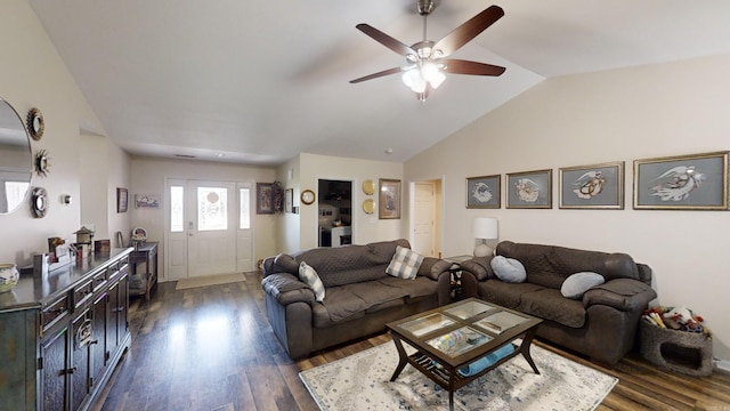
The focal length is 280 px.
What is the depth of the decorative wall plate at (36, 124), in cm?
202.1
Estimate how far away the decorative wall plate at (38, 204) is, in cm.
210.0
